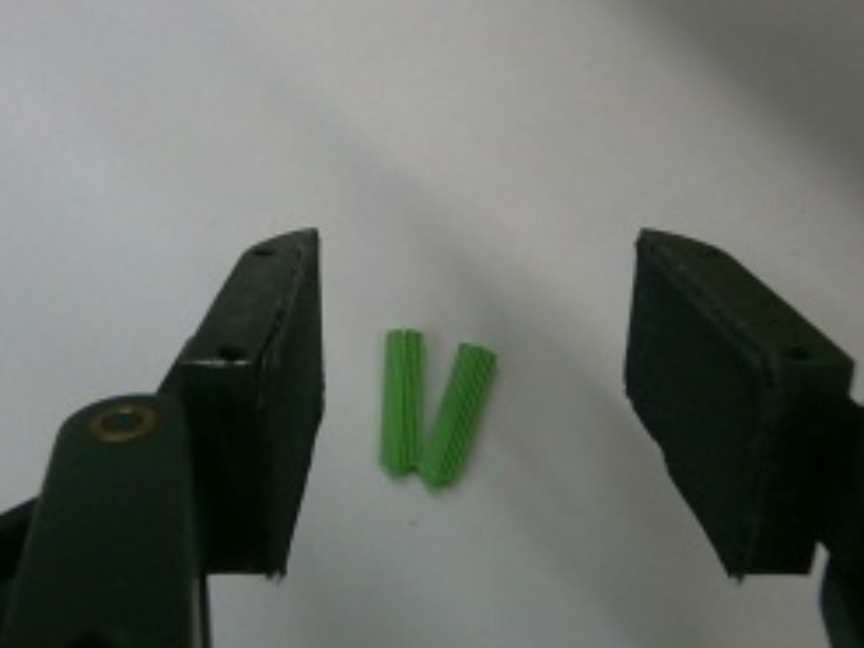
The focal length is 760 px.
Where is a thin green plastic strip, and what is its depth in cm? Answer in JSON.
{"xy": [452, 439], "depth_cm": 13.3}
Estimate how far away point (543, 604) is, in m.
0.125
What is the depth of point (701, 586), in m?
0.125
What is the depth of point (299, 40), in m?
0.164
